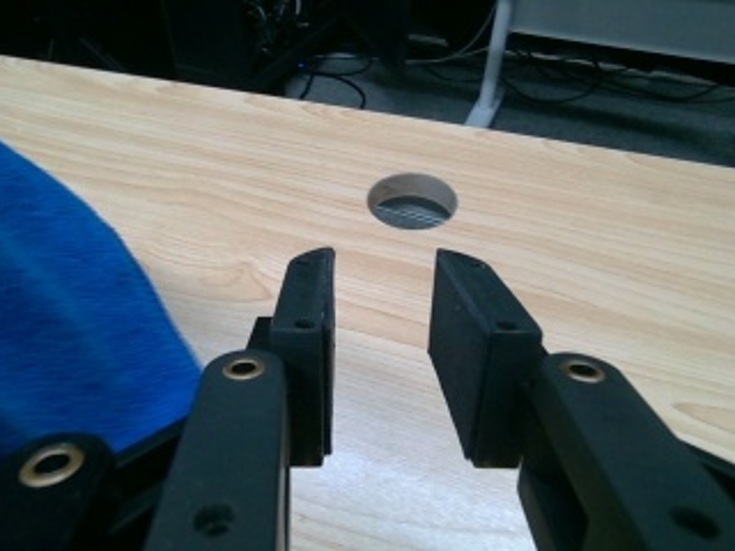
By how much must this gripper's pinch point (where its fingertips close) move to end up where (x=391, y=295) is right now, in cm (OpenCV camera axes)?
(0.8, 0.3, 12.2)

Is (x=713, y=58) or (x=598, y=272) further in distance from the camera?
(x=713, y=58)

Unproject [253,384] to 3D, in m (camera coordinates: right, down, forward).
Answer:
(-0.015, 0.015, 0.067)

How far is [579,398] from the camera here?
2.63 inches

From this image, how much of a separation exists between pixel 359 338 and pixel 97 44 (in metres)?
1.48

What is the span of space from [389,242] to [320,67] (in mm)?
1658

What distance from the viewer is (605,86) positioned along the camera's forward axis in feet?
5.31

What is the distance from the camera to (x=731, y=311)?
227mm

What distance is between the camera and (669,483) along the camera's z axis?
5.4 centimetres

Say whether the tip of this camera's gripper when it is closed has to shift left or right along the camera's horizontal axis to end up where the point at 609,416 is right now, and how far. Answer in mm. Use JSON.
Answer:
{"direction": "right", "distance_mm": 27}

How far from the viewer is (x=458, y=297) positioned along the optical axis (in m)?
0.09

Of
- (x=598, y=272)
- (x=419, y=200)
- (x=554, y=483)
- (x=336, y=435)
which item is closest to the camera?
(x=554, y=483)

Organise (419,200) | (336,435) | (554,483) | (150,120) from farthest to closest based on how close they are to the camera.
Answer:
(150,120)
(419,200)
(336,435)
(554,483)

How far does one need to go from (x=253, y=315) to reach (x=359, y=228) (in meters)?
0.07

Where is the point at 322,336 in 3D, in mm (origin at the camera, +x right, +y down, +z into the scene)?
(-7, 9, 77)

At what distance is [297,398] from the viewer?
76 millimetres

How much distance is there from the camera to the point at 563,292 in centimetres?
23.5

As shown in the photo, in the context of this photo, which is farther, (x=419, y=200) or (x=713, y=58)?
(x=713, y=58)

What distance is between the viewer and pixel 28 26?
1231mm

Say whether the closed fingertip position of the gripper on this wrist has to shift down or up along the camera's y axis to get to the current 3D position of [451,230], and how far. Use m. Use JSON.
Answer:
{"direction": "up", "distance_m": 0.030}

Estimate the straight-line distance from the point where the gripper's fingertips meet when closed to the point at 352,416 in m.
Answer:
0.09

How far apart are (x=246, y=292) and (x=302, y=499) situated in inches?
3.95

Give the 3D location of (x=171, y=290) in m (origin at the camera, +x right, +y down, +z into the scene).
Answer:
(-0.095, 0.007, 0.237)

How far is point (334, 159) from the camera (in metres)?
0.31

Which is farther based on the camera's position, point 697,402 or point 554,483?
point 697,402

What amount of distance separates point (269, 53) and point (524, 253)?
59.11 inches

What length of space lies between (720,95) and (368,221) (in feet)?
5.79
